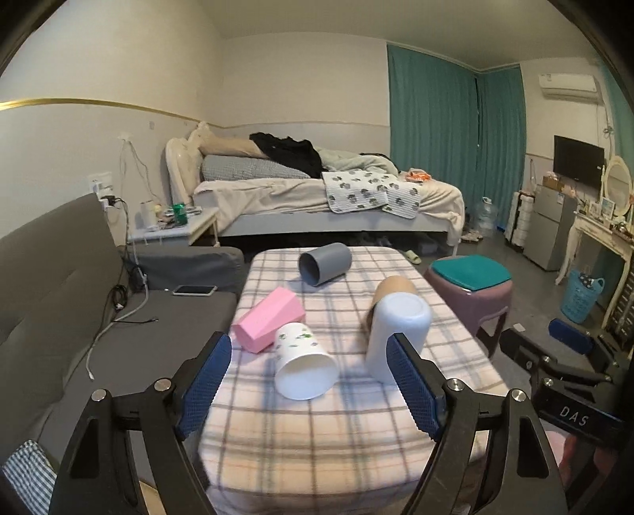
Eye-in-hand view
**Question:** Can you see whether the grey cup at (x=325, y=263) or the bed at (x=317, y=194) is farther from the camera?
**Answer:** The bed.

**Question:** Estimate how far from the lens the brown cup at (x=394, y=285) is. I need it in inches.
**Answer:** 13.9 in.

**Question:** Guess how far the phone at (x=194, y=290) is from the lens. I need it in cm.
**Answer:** 84.8 cm.

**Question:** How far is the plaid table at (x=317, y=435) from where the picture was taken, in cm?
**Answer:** 21.6 cm.

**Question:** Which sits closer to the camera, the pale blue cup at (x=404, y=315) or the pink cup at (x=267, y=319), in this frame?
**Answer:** The pale blue cup.

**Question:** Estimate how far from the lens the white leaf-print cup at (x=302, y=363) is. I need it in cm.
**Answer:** 24.5 cm.

